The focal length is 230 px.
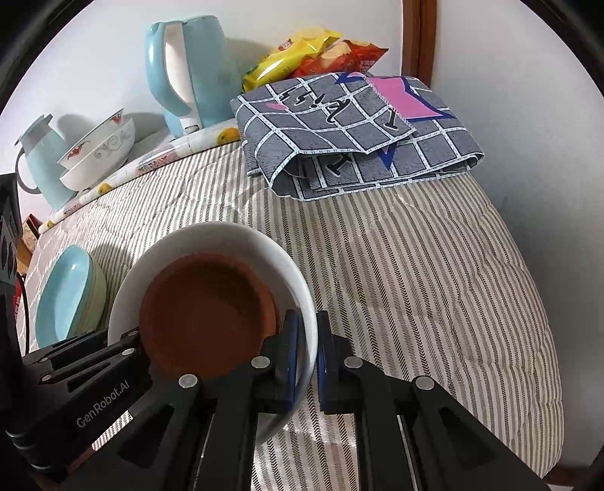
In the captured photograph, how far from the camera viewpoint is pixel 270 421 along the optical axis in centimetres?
7.3

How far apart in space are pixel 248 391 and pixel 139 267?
105mm

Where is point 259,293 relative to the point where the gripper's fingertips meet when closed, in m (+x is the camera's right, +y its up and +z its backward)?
(-0.025, 0.018, 0.014)

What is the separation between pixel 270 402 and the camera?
0.210 ft

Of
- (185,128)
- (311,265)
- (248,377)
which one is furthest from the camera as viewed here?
(185,128)

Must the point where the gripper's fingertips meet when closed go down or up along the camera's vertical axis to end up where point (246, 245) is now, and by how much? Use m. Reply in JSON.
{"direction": "up", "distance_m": 0.043}

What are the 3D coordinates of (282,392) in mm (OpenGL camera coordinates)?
(-8, -44, -67)

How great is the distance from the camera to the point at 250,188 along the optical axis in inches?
9.14

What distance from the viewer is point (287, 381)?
0.234 feet

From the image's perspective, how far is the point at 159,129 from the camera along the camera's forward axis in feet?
1.270

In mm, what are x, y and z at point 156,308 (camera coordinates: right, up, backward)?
(-80, -27, -102)

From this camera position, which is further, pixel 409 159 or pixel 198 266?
pixel 409 159

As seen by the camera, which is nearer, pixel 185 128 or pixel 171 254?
pixel 171 254

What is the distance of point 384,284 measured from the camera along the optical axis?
16.6cm

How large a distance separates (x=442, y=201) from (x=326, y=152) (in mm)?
129

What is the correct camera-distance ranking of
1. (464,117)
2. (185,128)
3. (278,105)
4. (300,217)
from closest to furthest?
(300,217), (278,105), (185,128), (464,117)

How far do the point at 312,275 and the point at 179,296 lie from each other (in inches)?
3.88

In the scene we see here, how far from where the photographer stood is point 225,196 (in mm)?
232

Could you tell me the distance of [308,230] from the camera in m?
0.197

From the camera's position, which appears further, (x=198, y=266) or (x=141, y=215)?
(x=141, y=215)

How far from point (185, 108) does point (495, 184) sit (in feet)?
1.646

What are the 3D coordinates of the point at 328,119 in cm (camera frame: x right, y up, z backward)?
(2.4, 15.4, -22.5)

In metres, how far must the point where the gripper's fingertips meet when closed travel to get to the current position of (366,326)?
0.047

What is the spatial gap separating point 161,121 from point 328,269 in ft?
1.641

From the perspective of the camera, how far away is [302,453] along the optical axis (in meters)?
0.111

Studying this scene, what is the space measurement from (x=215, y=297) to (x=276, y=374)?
6.3 centimetres

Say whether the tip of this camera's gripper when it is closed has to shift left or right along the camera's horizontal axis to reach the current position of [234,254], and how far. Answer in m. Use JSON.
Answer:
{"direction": "left", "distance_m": 0.043}
